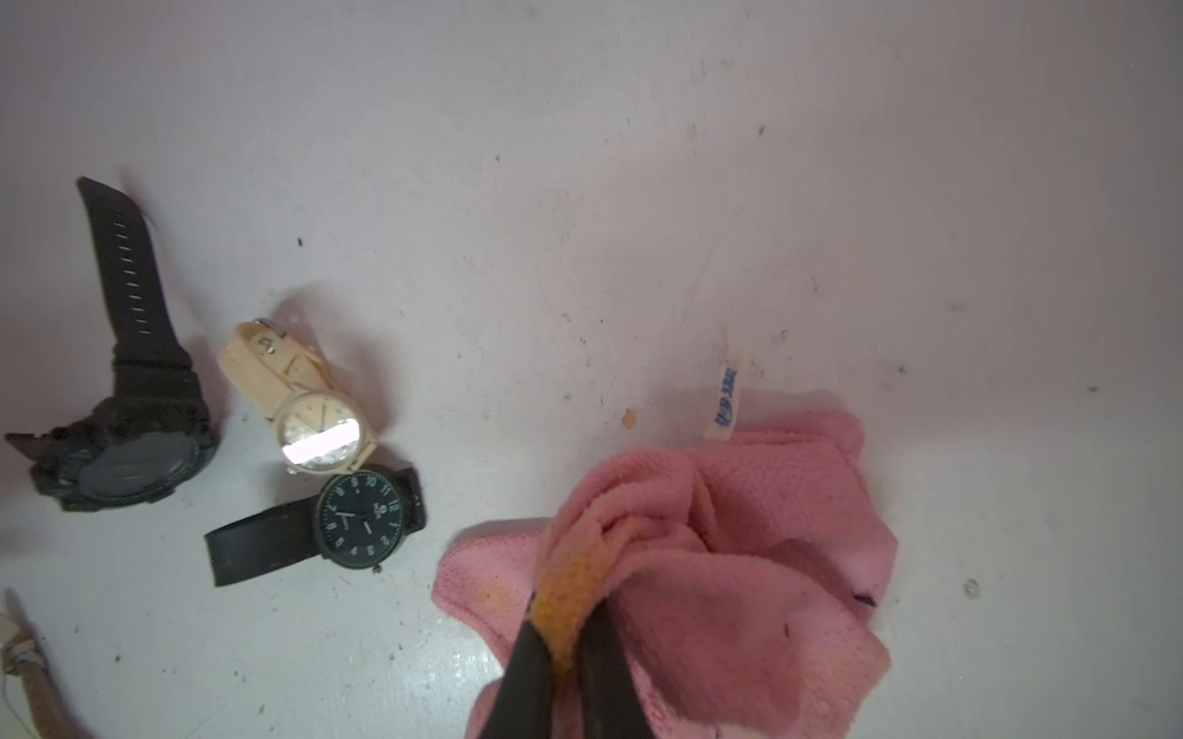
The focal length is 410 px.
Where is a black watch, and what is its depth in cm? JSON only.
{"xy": [113, 460], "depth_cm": 16.7}
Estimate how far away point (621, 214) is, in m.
0.17
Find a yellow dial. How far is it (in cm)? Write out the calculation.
Pixel: (318, 424)
Opposite edges: (280, 444), (358, 418)
Size in pixels = √((358 − 280)² + (444 − 418)²) = 82 px
Real size ≈ 3.2 cm
Distance from the camera = focal length × real size / size in pixels = 410 × 3.2 / 82 = 16.0 cm
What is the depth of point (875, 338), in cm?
14.9
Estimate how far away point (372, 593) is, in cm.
18.5
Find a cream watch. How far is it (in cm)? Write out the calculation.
Pixel: (273, 367)
Opposite edges: (243, 323), (349, 472)
Size in pixels = √((349 − 243)² + (472 − 323)²) = 183 px
Real size ≈ 7.3 cm
Distance from the camera = focal length × real size / size in pixels = 410 × 7.3 / 183 = 16.4 cm
